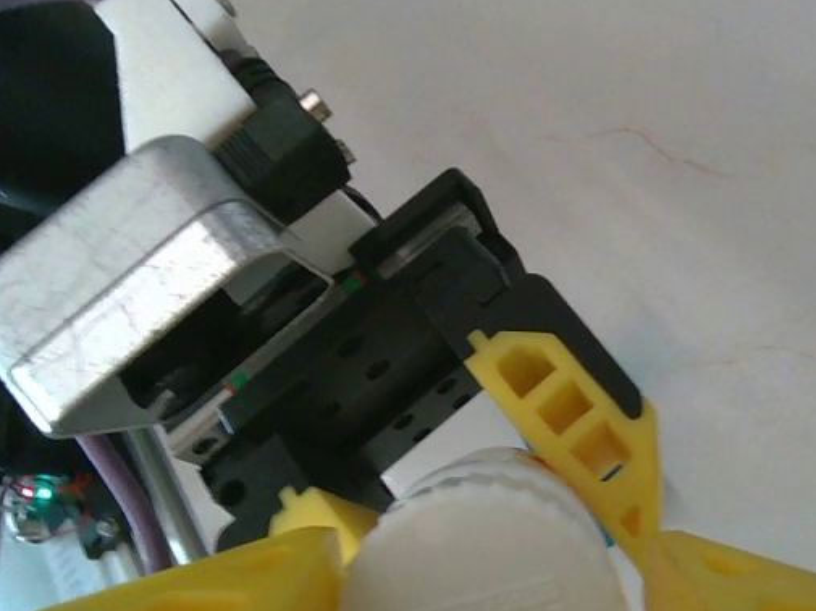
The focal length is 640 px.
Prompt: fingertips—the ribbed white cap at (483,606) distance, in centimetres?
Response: About 1 cm

